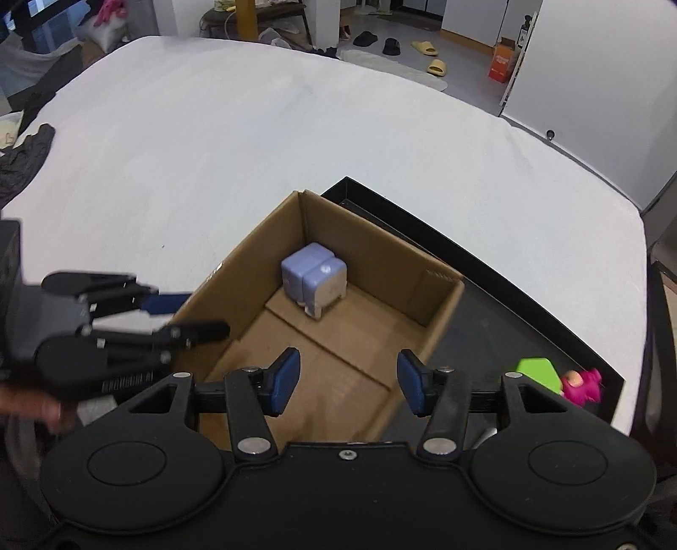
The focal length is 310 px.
Find the distance between the point at (226, 178) and the camera. Give it in meters. Leave out the unit.
=> 0.413
Let me check the distance from the point at (227, 157) to the point at (538, 71). Give it in meters. Leave out the unit.
=> 1.404
What depth does the camera see the point at (227, 157) at, in meters? Leave out the unit.
=> 0.437
Depth order question: does the point at (142, 358) come after the point at (465, 391) going away from the camera? Answer yes or no.
=> Yes.
Along the viewing direction, how far away is the point at (368, 132), in meters? Leave out the unit.
=> 0.483
Which is closer: the point at (538, 71), the point at (351, 134)?
=> point at (351, 134)
How far are the point at (465, 391) and the point at (142, 358) from each other, in meters? Leave out the unit.
=> 0.177
